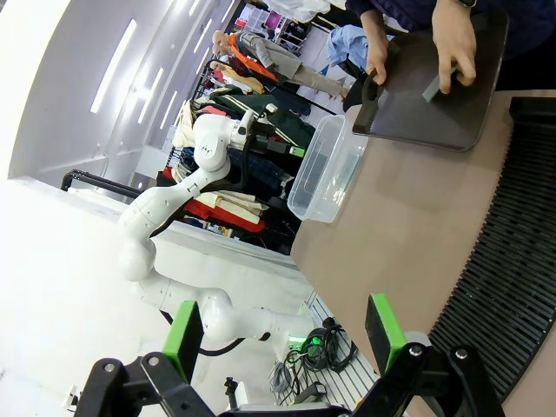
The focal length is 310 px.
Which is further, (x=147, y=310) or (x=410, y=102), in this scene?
(x=147, y=310)

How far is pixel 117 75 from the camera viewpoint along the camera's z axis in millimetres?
3052

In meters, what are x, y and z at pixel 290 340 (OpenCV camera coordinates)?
(0.042, 0.435, 1.032)

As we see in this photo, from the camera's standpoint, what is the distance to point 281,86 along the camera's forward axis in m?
3.67

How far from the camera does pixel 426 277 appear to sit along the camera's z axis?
515 mm

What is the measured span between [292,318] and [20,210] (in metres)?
1.96

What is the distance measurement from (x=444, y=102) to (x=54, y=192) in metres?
2.28

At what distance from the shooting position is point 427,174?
0.60 m

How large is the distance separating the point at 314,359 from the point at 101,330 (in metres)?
1.79

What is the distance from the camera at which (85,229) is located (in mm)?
1787

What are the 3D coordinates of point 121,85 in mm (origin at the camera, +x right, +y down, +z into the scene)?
(-1972, -1626, 3345)

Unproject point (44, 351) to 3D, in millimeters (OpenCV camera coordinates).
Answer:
(-1922, 1118, 1877)

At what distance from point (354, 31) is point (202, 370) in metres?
2.63

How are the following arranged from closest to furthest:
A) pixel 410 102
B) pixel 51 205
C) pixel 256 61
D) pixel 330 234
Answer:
pixel 410 102 < pixel 330 234 < pixel 51 205 < pixel 256 61

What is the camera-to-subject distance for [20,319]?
69.96 inches

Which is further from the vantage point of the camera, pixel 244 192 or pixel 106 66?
pixel 106 66

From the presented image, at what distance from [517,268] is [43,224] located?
2362 millimetres

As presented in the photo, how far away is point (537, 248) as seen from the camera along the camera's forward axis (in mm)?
316

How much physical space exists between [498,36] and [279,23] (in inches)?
282.03

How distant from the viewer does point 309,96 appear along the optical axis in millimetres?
4426

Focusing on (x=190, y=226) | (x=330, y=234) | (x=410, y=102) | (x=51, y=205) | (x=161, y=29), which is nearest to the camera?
(x=410, y=102)

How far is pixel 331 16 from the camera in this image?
2054 mm

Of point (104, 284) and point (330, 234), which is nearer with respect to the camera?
point (330, 234)
